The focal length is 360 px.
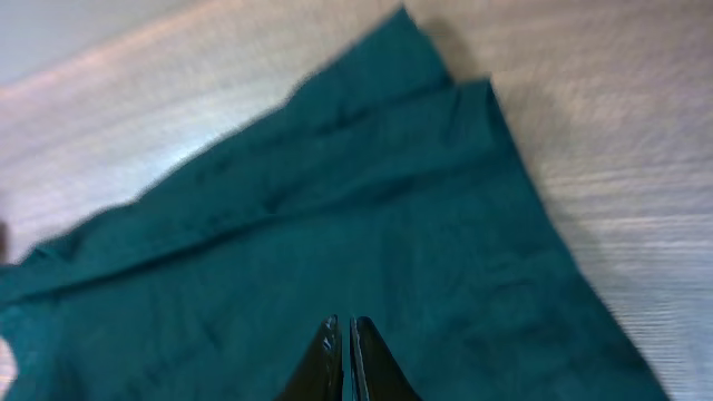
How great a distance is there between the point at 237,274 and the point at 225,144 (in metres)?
0.11

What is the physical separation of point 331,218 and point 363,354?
0.620ft

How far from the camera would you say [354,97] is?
0.802 ft

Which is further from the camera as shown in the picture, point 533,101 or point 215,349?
point 215,349

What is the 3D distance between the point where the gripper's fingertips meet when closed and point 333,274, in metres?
0.16

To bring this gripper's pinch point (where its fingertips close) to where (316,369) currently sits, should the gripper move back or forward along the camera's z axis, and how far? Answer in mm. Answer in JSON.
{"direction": "back", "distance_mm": 31}

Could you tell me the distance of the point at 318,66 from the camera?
27.9cm

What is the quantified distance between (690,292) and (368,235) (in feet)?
0.58

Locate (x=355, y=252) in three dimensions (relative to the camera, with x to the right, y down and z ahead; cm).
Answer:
(0.2, 3.6, 24.8)

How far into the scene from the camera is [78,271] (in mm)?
353

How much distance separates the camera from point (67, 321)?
1.188 feet

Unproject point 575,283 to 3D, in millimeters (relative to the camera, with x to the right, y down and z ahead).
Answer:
(123, 47, 198)

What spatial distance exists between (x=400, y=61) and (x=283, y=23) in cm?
12.1

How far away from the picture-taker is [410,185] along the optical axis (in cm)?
23.5

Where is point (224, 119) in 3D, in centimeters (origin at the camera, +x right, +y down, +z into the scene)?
(-11.0, -6.8, 30.9)

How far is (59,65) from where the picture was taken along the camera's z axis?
0.40 m

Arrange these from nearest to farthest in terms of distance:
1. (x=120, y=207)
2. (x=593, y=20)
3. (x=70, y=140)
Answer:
1. (x=593, y=20)
2. (x=120, y=207)
3. (x=70, y=140)

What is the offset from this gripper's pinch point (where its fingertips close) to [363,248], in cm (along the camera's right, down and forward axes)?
(0.7, -0.1, 15.2)

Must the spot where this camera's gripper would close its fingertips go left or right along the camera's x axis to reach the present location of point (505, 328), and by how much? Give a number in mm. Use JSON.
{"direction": "right", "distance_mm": 88}

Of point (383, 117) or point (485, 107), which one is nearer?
point (485, 107)

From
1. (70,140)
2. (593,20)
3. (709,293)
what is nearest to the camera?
(709,293)

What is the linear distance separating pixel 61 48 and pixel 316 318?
407 mm

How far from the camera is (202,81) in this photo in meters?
0.32

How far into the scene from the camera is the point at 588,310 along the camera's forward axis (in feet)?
0.64

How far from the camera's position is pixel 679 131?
7.58 inches

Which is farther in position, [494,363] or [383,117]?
[383,117]

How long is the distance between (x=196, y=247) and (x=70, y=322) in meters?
0.18
